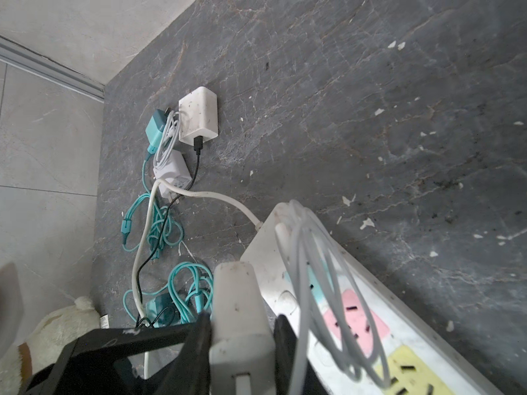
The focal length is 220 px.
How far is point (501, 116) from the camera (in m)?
0.146
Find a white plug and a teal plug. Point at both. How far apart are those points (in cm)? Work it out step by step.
White plug: at (198, 104), depth ≈ 29.3 cm
Teal plug: at (156, 125), depth ≈ 35.9 cm
Difference across the image ≈ 8.2 cm
Depth difference = 35.9 - 29.3 = 6.6 cm
Straight-line distance = √(difference across the image² + depth difference²) = √(8.2² + 6.6²) = 10.5 cm
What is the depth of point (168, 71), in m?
0.398
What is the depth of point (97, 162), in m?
0.632
